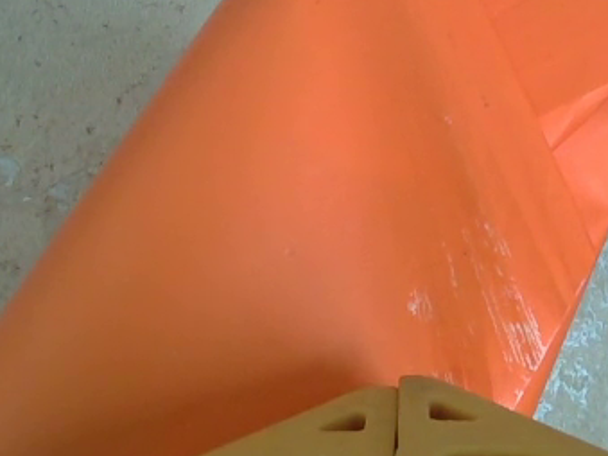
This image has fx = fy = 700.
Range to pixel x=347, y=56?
Around 9.7cm.
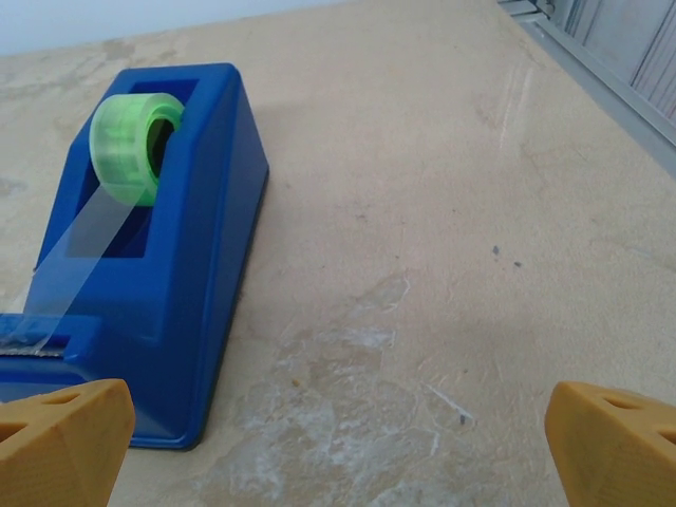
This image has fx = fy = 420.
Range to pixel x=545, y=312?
Around 17.2cm.
